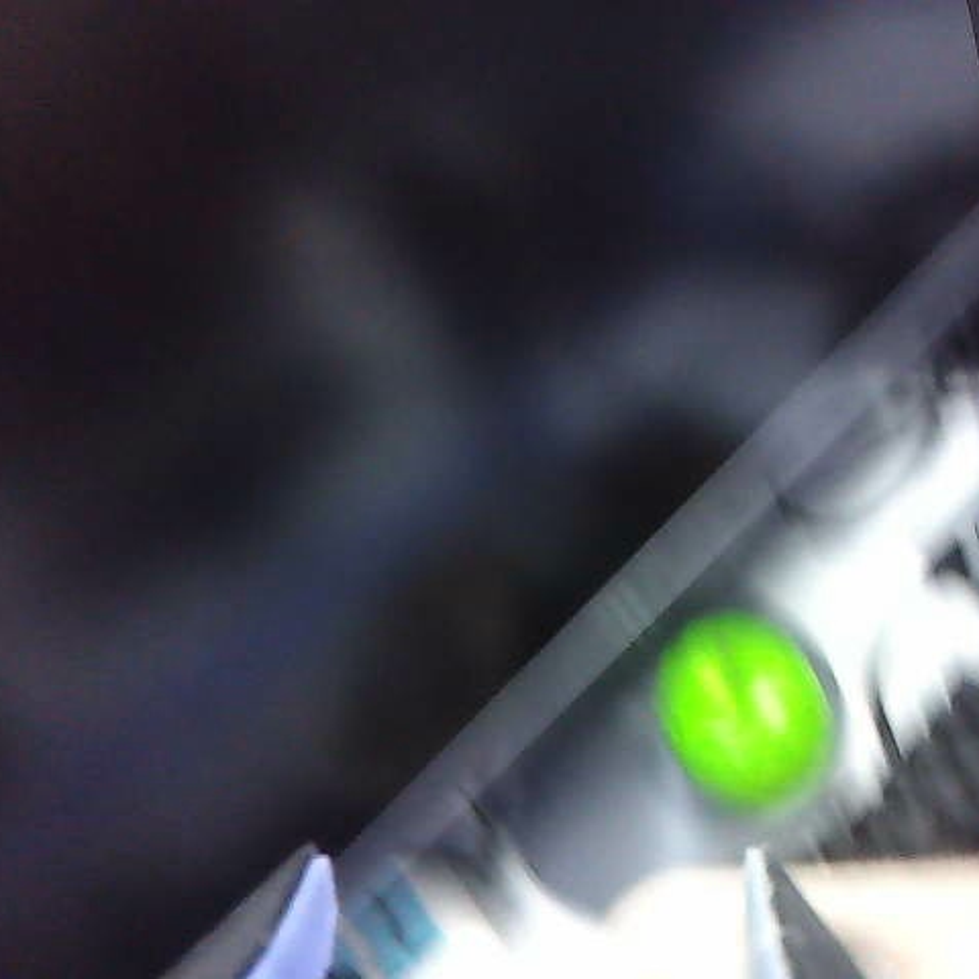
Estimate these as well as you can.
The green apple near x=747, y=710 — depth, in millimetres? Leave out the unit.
439
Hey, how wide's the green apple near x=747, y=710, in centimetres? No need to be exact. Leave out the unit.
8
